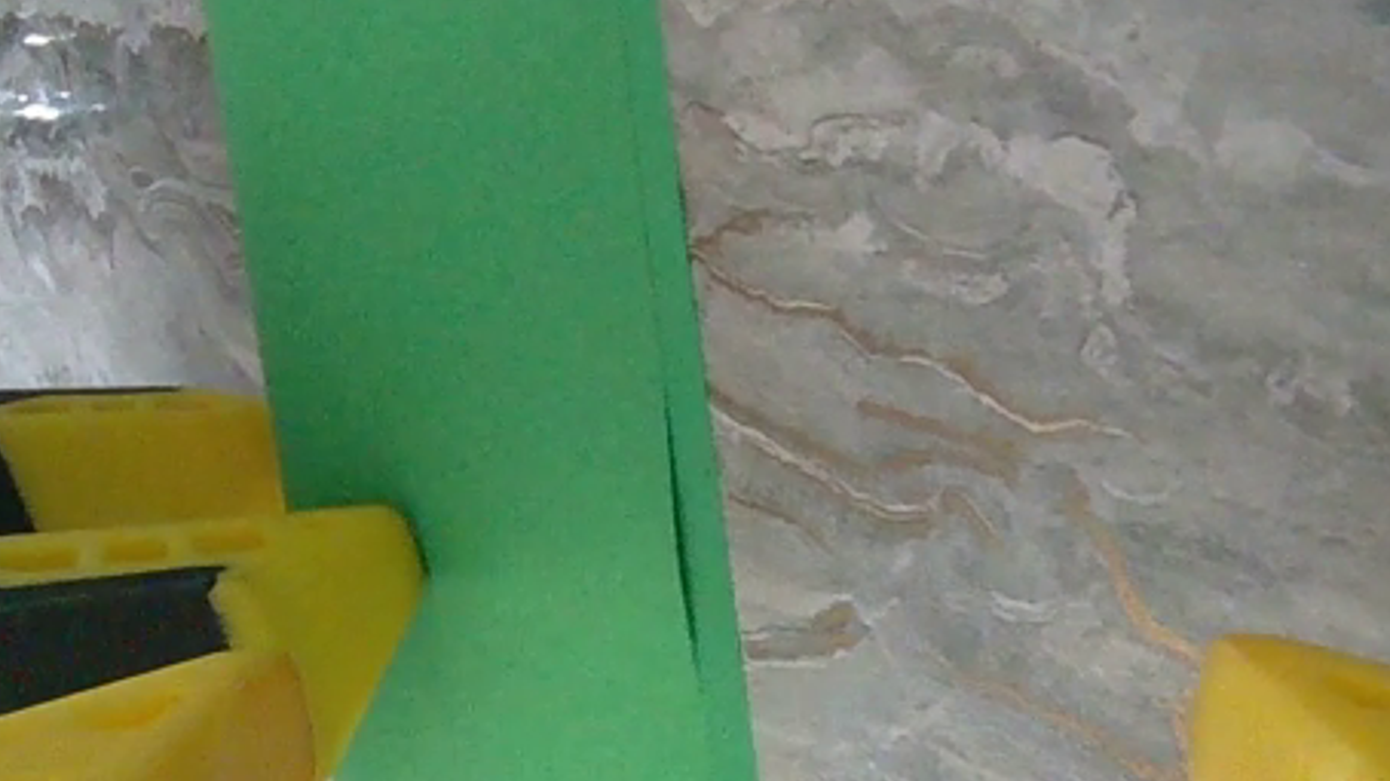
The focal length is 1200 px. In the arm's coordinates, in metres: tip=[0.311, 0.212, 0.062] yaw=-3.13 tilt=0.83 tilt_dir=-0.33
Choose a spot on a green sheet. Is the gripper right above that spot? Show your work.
Green sheet: at (445, 111)
Spot straight below the gripper: (1067, 523)
Offset right in the picture ≈ -0.099 m
Offset up in the picture ≈ 0.040 m
Picture right, in the arm's axes = (cos(yaw), sin(yaw)) = (cos(-3.13), sin(-3.13)) = (-1.000, -0.012)
Picture up, in the arm's axes = (-sin(yaw), cos(yaw)) = (0.012, -1.000)
Move = offset right × picture right + offset up × picture up = -0.099 × (-1.000, -0.012) + 0.040 × (0.012, -1.000) = (0.099, -0.039) m
New position = tip + move = (0.311, 0.212) + (0.099, -0.039) = (0.410, 0.173) m
Length of the move = √(0.099² + (-0.039)²) = 0.106 m
Lined up (within 0.02 m)? 0.106 ≥ 0.02, so no
